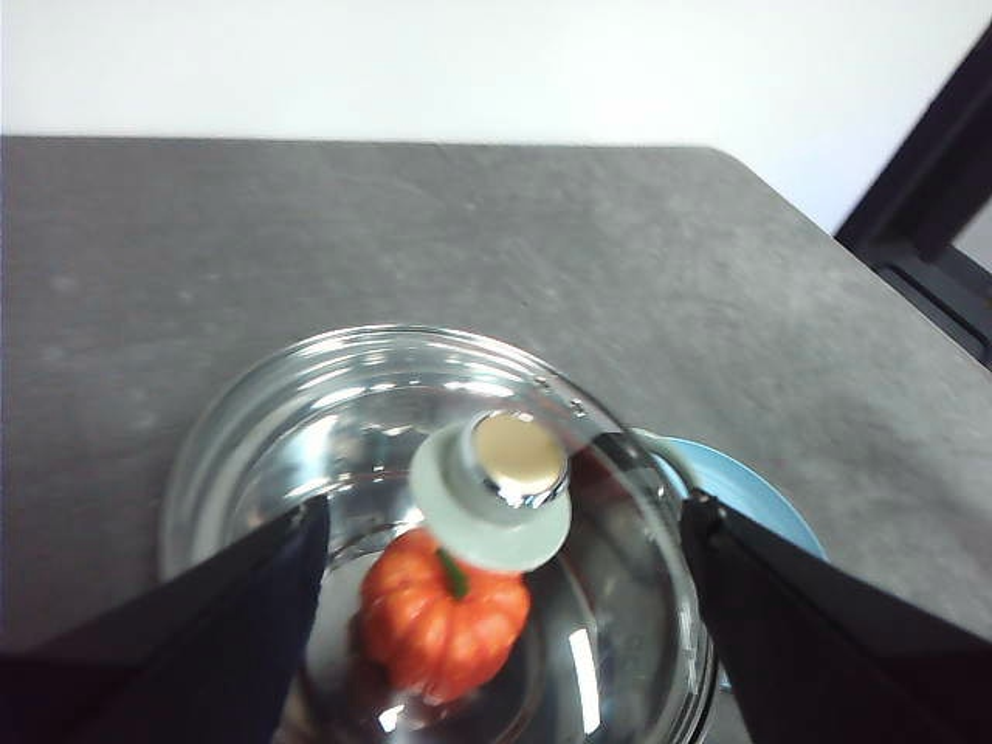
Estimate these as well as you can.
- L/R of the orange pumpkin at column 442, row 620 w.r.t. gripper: left
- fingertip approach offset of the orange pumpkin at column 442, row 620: 14 cm
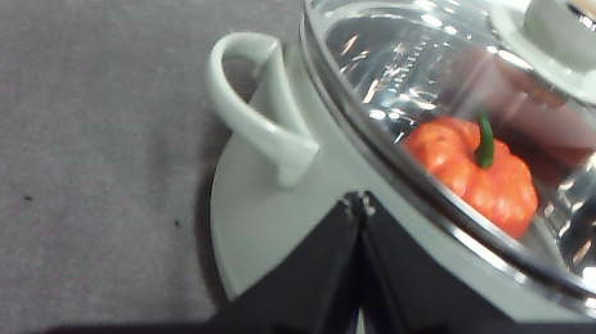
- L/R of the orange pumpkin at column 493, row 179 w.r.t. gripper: right
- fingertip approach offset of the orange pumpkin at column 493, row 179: 15 cm
